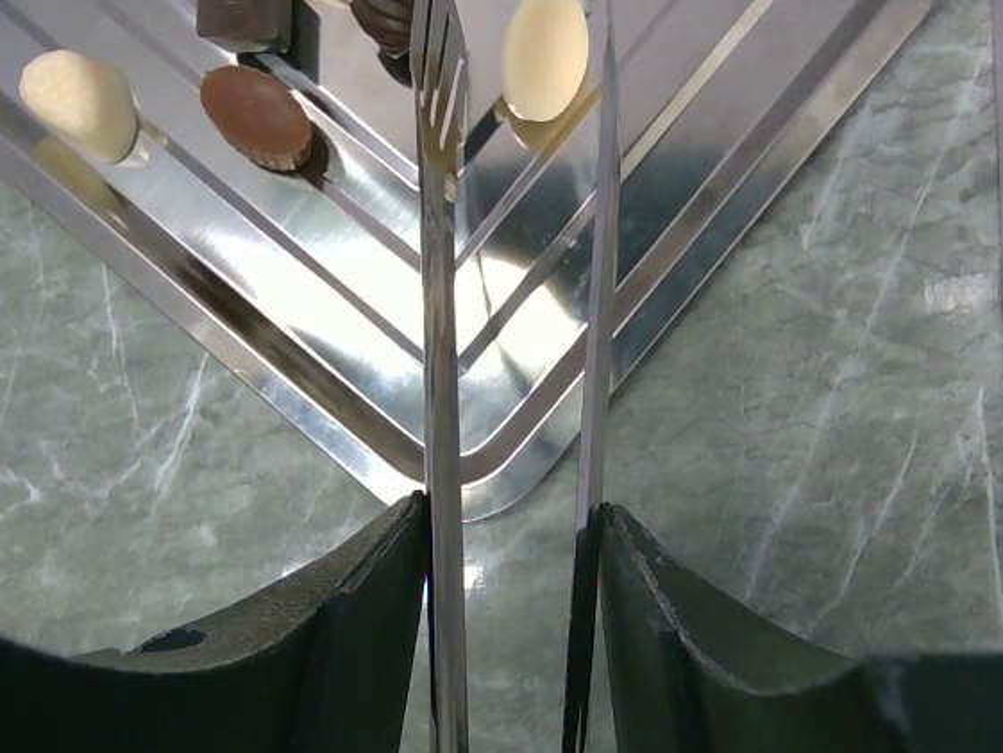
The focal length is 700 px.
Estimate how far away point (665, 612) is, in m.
0.088
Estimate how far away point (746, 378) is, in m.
0.228
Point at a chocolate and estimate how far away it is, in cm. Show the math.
Pixel: (254, 111)
Edges: (231, 143), (286, 87)
Size in the image = √((286 - 231)² + (143 - 87)²) = 78 px
Physical size ≈ 2.5 cm
Distance from the camera = focal length · physical size / size in the image = 700 · 2.5 / 78 = 22.4 cm
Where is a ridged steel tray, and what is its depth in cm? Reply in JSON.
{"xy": [286, 276], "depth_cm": 23.6}
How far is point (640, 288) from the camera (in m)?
0.225
